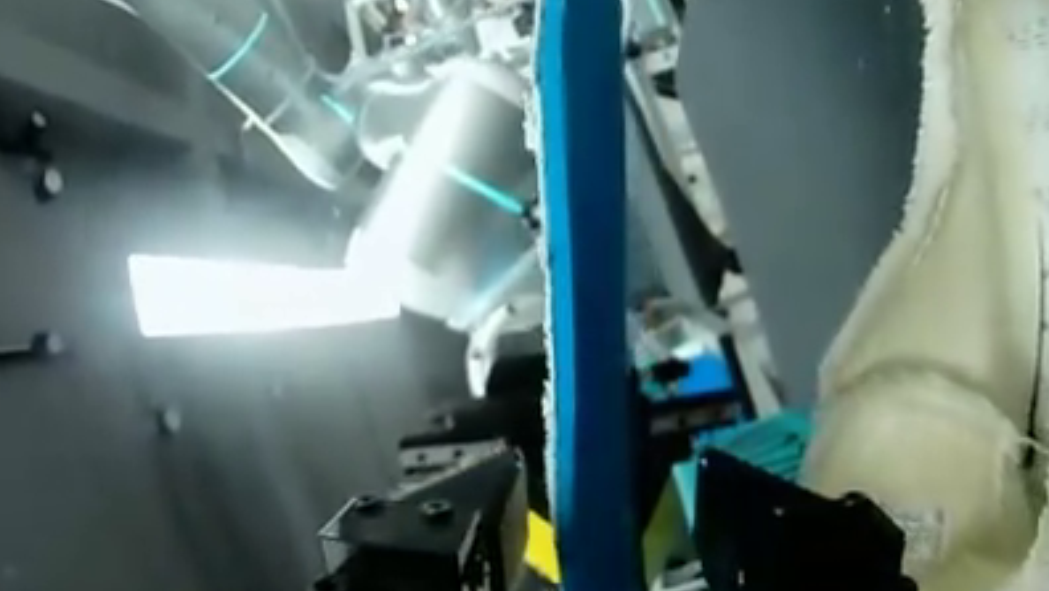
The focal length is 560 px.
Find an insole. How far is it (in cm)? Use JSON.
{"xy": [581, 274], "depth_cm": 7.2}
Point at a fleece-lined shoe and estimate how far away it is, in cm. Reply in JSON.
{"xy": [1045, 298], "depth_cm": 14.4}
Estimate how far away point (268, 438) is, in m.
2.622
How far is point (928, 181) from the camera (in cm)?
12.6
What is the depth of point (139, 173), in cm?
194.4
